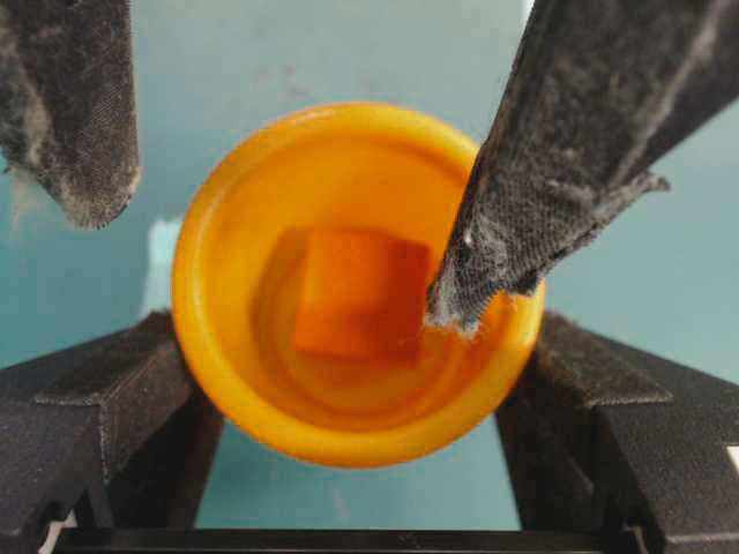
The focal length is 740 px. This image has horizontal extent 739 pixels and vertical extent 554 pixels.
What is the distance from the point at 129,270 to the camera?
0.191m

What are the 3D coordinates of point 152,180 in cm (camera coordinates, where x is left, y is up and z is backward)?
(5.3, 2.4, -19.3)

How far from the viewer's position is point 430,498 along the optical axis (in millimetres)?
189

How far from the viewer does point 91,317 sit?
190 mm

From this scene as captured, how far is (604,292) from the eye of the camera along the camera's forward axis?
7.66 inches

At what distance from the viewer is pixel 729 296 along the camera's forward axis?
0.644 feet

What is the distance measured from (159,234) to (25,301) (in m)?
0.039

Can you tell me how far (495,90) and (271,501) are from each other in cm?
12.3

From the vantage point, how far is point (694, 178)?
0.651 ft

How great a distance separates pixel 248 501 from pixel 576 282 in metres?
0.102

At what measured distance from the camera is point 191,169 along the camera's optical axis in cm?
19.3

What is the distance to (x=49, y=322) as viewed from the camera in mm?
190

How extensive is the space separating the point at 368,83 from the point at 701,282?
0.104 metres

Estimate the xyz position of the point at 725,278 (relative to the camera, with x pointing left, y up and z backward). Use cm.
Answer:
(-9.9, -0.2, -19.7)
